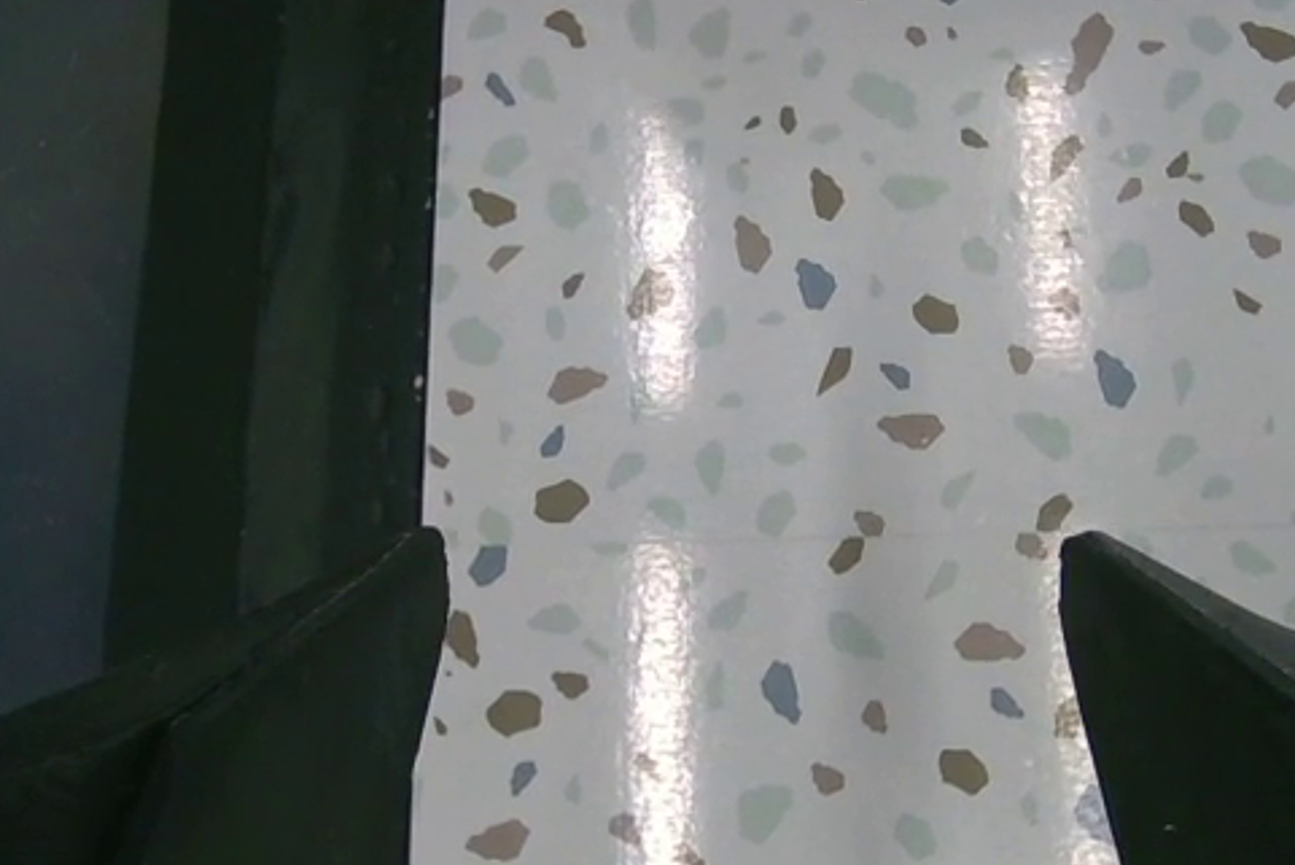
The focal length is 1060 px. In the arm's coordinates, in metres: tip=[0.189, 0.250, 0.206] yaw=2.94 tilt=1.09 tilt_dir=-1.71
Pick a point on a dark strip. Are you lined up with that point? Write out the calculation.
Dark strip: pixel (281, 254)
Going straight down, the gripper lands at: (831, 616)
Error right in the picture ~ -0.197 m
Error up in the picture ~ 0.130 m
Picture right, in the arm's axes = (cos(yaw), sin(yaw)) = (cos(2.94), sin(2.94)) = (-0.980, 0.200)
Picture up, in the arm's axes = (-sin(yaw), cos(yaw)) = (-0.200, -0.980)
Move = error right * picture right + error up * picture up = -0.197 * (-0.980, 0.200) + 0.130 * (-0.200, -0.980) = (0.167, -0.167) m
Goal = tip + move = (0.189, 0.250) + (0.167, -0.167) = (0.356, 0.083) m
Length of the move = sqrt(0.167**2 + (-0.167)**2) = 0.236 m
Lined up (within 0.02 m)? 0.236 >= 0.02, so no
